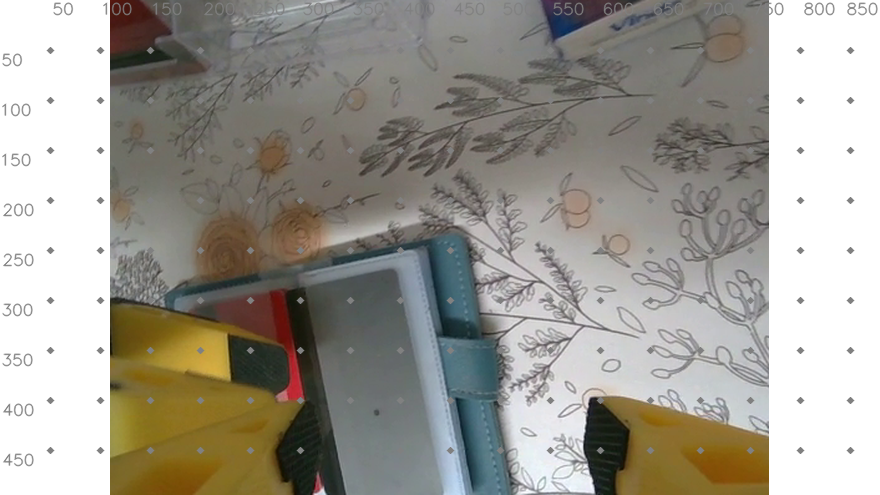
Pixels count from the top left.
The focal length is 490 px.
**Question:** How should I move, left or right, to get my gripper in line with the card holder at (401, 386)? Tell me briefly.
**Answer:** Should be left.

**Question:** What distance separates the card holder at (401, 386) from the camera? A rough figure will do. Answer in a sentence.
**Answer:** I'd say 182 mm.

